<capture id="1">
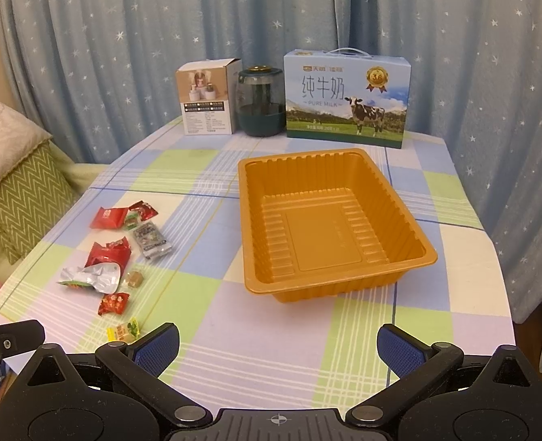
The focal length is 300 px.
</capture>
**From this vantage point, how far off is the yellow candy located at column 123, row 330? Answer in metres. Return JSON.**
{"result_m": 0.314}

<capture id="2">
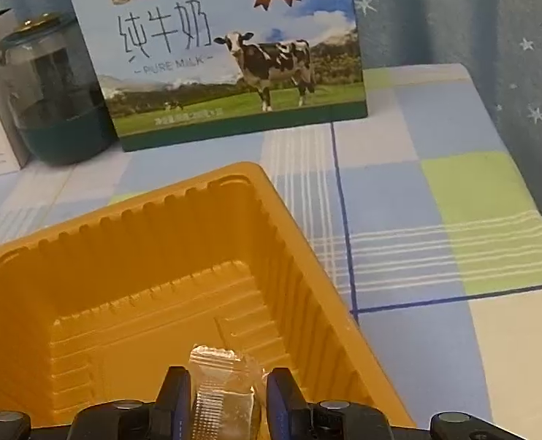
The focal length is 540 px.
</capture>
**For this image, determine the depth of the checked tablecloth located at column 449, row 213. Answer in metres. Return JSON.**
{"result_m": 0.416}

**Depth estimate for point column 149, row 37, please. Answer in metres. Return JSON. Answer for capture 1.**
{"result_m": 0.832}

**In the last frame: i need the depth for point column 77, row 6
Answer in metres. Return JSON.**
{"result_m": 0.500}

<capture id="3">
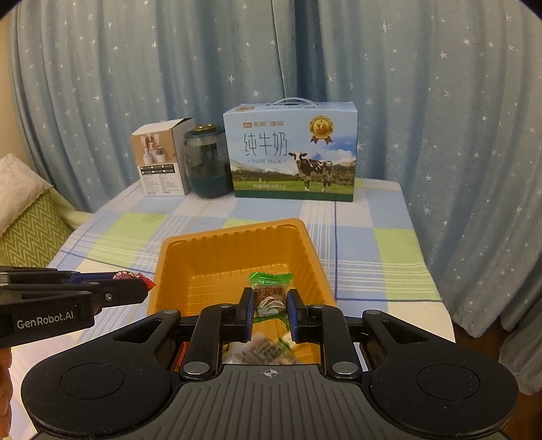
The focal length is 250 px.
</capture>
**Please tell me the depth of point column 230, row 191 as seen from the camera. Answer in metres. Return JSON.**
{"result_m": 0.615}

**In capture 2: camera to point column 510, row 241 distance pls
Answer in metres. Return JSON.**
{"result_m": 0.377}

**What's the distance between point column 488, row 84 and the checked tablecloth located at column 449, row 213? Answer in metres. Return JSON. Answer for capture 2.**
{"result_m": 0.407}

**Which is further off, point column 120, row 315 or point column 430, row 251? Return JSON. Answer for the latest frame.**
{"result": "point column 430, row 251"}

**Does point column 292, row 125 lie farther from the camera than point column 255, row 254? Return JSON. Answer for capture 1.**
{"result": true}

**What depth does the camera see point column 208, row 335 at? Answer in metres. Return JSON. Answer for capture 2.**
{"result_m": 0.358}

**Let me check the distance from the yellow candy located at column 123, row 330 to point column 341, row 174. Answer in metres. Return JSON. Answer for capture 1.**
{"result_m": 0.411}

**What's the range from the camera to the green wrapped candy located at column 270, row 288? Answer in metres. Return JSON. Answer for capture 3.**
{"result_m": 0.144}

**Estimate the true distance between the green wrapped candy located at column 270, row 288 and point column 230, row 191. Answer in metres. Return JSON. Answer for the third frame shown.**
{"result_m": 0.500}

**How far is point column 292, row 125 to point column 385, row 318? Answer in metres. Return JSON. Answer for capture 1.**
{"result_m": 0.507}

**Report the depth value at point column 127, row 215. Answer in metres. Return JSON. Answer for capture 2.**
{"result_m": 0.378}

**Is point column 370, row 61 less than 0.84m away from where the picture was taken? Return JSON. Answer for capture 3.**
{"result": true}

